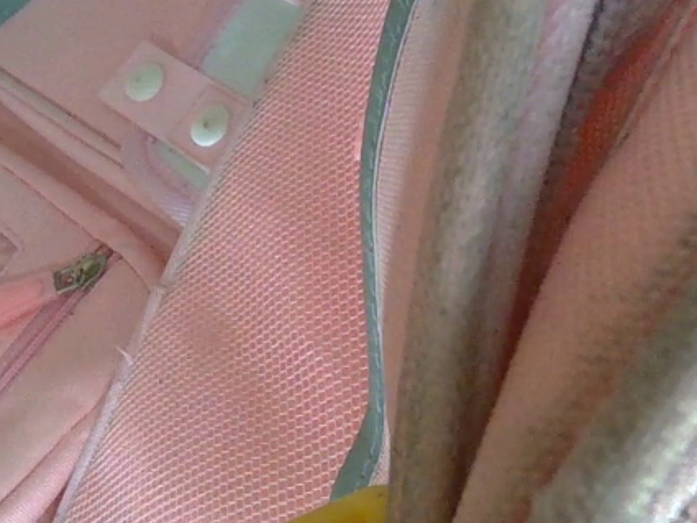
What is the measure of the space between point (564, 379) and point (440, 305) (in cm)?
1.4

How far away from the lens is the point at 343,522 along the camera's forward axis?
0.08 meters

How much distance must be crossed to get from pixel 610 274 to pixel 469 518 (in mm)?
25

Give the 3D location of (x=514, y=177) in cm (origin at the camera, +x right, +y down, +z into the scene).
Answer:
(1.6, -0.8, 6.1)

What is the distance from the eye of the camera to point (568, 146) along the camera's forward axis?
0.06 meters

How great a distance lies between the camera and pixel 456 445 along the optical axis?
6.2cm

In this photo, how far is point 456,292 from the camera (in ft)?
0.20

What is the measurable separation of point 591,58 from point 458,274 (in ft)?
0.08

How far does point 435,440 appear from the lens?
0.203 ft

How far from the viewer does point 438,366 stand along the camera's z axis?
0.06 metres

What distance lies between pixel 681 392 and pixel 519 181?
2.5 cm

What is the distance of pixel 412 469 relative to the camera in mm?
62

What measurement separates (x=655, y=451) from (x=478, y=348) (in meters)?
0.02

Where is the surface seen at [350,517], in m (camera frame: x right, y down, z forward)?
(0.000, 0.032, 0.080)

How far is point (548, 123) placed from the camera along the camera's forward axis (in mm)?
61

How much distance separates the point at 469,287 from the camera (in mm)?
62

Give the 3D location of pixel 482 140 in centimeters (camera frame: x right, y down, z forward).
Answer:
(1.3, -1.1, 6.1)
